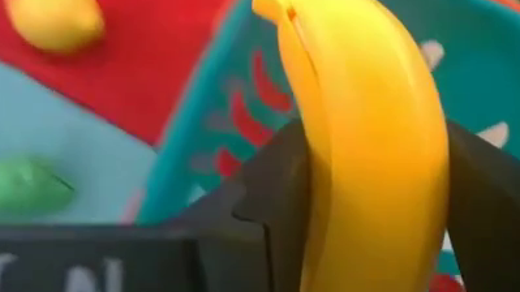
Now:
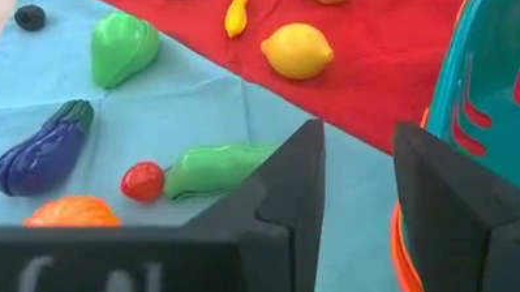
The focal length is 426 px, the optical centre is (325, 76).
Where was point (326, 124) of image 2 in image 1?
[96, 119]
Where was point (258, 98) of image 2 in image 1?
[0, 85]
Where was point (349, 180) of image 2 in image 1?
[117, 196]
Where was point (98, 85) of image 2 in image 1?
out of view
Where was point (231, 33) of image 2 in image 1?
out of view
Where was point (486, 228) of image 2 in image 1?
on the gripper
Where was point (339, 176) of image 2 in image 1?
[105, 191]
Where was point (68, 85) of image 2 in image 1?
out of view
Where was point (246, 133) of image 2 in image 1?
out of view
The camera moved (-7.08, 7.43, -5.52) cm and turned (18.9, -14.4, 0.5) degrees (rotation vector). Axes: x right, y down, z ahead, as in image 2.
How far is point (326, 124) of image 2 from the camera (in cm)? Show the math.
Match in image 1: (96, 119)
Lens distortion: small
With the camera's turn undone = (96, 119) rotated by (-18.9, 14.4, -0.5) degrees = (208, 262)
Shift in y = 262 - 124 = 138 px
Pixels from centre = 262 - 76 = 186 px
Depth = (focal length * move down - pixels from centre * move ahead) / shift = (426 * 7.43 - 186 * (-5.52)) / 138 = (3165.18 - (-1026.72)) / 138 = 4191.9 / 138 = 30.4 cm
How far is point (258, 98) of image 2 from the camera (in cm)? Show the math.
Match in image 1: (0, 85)
Lens distortion: small
With the camera's turn undone = (0, 85) rotated by (-18.9, 14.4, -0.5) degrees = (132, 223)
Shift in x = 132 - 258 = -126 px
Pixels from centre = 132 - 325 = -193 px
Depth = (focal length * move right - pixels from centre * move ahead) / shift = (426 * (-7.08) - (-193) * (-5.52)) / (-126) = (-3016.08 - 1065.36) / (-126) = -4081.44 / (-126) = 32.4 cm
